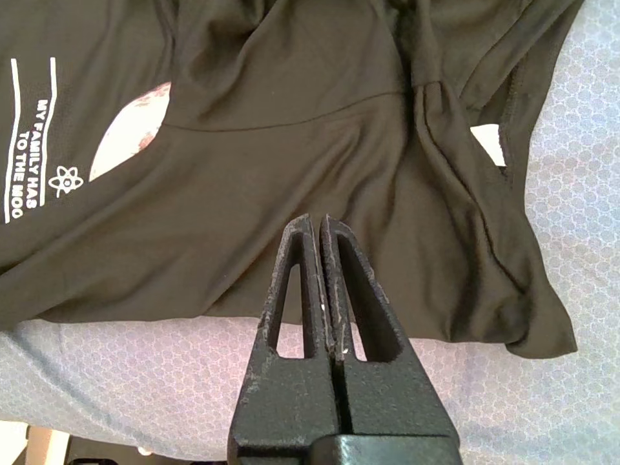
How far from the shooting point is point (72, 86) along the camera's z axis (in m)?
0.26

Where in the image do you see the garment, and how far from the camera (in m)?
[254, 161], 0.241 m

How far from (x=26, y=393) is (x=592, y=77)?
41.9 cm

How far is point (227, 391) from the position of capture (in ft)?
0.88

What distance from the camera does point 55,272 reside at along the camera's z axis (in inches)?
9.87

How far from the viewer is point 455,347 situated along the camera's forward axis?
25.4cm

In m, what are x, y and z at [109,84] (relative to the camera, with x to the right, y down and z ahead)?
(-0.127, -0.094, 0.253)

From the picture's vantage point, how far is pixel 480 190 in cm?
21.4

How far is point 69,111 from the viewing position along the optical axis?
256 mm

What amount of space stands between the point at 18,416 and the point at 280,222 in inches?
10.28

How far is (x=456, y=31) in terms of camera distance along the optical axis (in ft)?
0.78

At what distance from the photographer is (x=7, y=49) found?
255mm

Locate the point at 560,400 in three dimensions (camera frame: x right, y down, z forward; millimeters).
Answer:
(145, 98, 249)

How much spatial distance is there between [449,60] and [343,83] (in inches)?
2.42

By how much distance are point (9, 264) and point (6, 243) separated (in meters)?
0.02

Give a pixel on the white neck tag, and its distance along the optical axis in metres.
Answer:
(489,141), 0.234 metres
